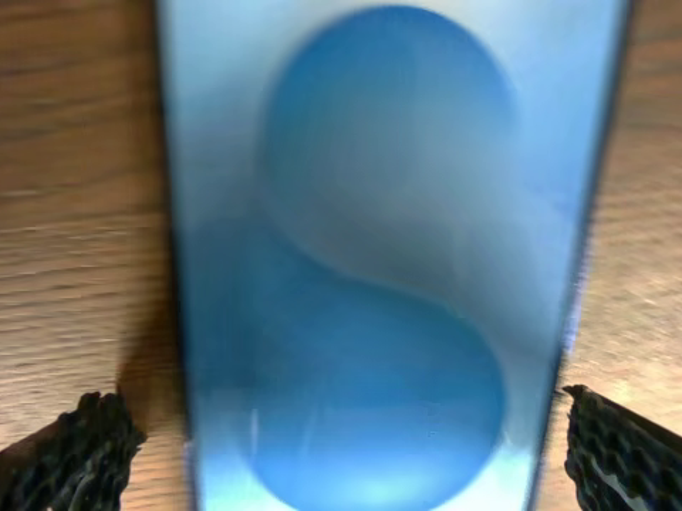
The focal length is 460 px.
depth at the surface at column 208, row 90: 8.0 centimeters
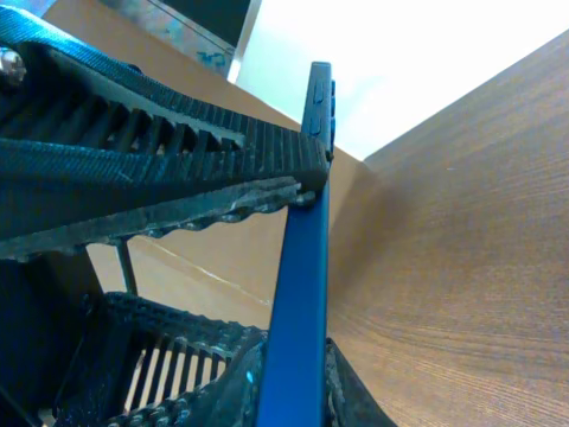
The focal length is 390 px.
depth at the surface at column 17, row 346: 10.2 centimeters
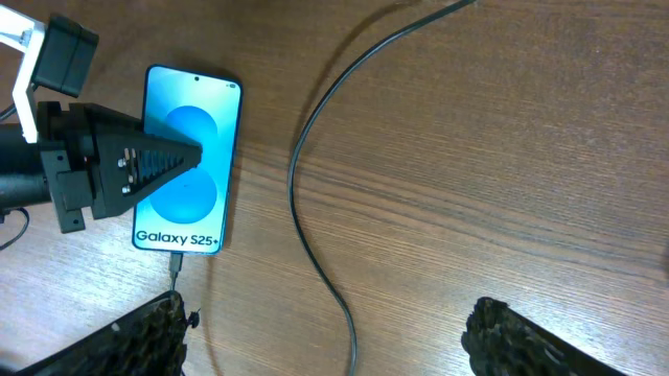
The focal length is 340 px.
depth at the surface at column 487, row 38: 24.4 centimeters
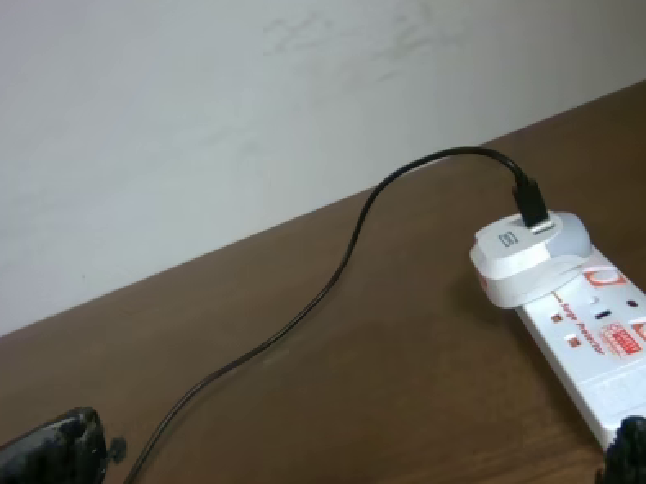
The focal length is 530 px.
depth at the surface at column 336, row 398: 35.5 centimeters
